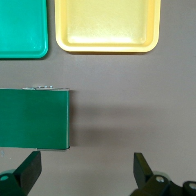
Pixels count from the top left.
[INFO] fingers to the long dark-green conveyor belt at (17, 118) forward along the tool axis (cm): 22.8
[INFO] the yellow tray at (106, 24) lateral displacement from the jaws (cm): right 3.3
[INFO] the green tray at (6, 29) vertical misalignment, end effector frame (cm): up 21.7
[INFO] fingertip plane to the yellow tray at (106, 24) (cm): 28.8
